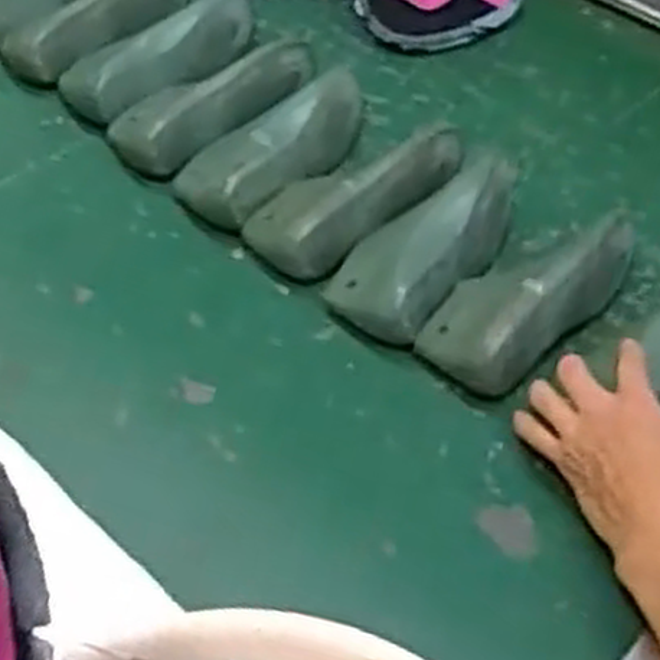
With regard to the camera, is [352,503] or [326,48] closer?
[352,503]

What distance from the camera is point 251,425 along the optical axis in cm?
84.3

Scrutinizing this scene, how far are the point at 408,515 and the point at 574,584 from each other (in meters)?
0.115

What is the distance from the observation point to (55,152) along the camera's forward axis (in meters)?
1.017

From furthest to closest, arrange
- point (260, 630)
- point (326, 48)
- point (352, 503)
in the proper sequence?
point (326, 48), point (352, 503), point (260, 630)

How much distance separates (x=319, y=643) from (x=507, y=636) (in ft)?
0.658

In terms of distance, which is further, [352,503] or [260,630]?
[352,503]

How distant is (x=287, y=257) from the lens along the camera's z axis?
36.58 inches

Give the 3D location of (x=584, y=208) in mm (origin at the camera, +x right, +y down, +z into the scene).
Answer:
(220, -107, 1011)

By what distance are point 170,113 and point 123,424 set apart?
12.26 inches

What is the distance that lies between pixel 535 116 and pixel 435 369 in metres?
0.342

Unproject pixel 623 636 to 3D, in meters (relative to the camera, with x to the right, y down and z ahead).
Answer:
(0.174, 0.181, 0.714)

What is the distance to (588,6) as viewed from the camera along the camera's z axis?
121.8cm

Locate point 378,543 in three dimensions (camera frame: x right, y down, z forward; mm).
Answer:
(31, 140, 774)

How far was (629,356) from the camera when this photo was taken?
2.626 feet

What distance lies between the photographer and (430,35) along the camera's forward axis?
3.856ft

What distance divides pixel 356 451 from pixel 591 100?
47.6 cm

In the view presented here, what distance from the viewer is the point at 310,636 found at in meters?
0.561

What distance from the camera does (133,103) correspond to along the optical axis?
1039 millimetres

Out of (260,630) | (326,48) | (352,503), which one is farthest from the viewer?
(326,48)

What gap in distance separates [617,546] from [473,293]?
0.764 feet

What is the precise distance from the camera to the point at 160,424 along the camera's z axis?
83.0cm
